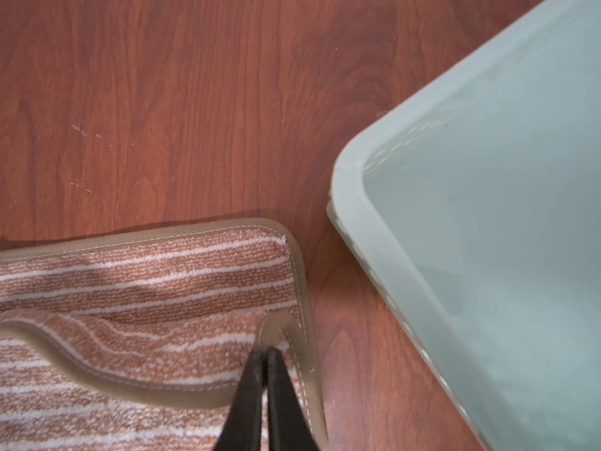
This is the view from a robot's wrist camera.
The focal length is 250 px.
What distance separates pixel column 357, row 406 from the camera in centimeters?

15.4 centimeters.

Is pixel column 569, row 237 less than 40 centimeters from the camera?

Yes.

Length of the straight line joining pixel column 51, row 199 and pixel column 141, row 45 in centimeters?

12.0 centimeters.

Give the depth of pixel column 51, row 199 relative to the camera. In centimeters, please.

15.3 centimeters.

